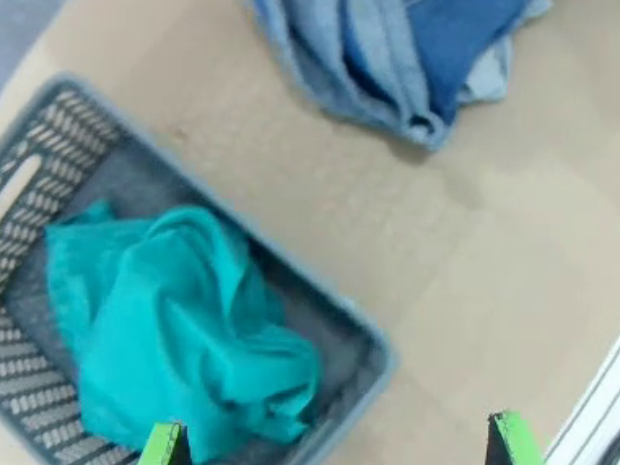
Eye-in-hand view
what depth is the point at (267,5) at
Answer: Depth: 428 millimetres.
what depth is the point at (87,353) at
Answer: Depth: 404 millimetres.
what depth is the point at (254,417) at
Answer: Depth: 439 millimetres.
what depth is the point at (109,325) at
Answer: Depth: 387 millimetres.
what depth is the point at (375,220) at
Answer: Depth: 476 millimetres.
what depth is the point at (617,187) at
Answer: Depth: 462 millimetres.
